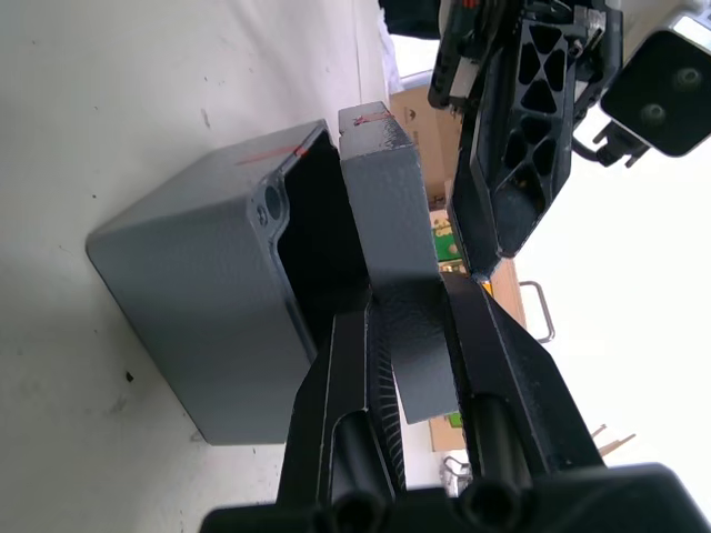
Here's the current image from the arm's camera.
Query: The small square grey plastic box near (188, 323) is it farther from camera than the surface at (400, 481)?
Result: yes
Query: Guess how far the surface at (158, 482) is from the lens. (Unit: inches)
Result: about 4.1 inches
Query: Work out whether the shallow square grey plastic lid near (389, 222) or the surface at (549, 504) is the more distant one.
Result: the shallow square grey plastic lid near (389, 222)
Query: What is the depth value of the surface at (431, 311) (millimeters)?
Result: about 99 millimeters
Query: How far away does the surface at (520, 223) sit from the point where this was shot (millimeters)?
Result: about 120 millimeters
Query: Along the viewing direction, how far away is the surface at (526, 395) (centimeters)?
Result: about 6.0 centimeters
